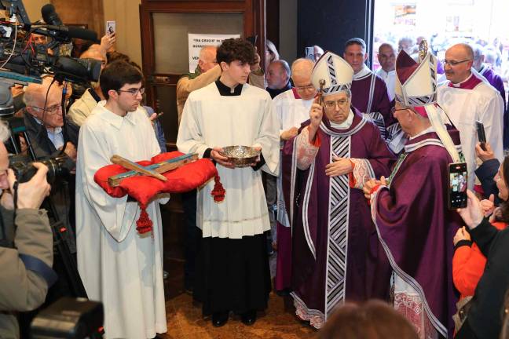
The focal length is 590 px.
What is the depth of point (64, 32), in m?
2.734
